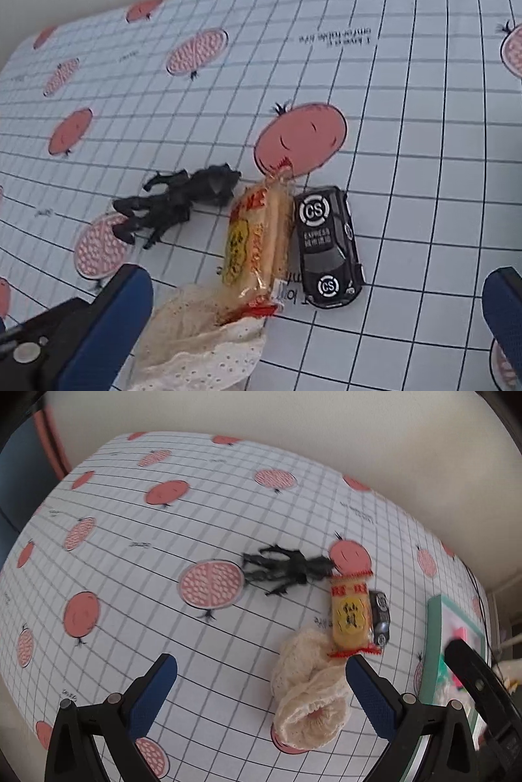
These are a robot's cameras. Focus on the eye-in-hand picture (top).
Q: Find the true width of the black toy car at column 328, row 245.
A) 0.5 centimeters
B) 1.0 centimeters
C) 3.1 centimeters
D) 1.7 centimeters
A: C) 3.1 centimeters
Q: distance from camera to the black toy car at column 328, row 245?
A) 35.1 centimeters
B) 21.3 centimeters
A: B) 21.3 centimeters
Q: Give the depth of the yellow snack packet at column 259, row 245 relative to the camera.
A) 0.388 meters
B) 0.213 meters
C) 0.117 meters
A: B) 0.213 meters
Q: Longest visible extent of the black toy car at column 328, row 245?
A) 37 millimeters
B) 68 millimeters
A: B) 68 millimeters
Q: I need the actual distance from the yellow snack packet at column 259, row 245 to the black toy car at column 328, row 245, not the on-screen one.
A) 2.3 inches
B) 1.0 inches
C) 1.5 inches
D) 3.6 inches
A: C) 1.5 inches
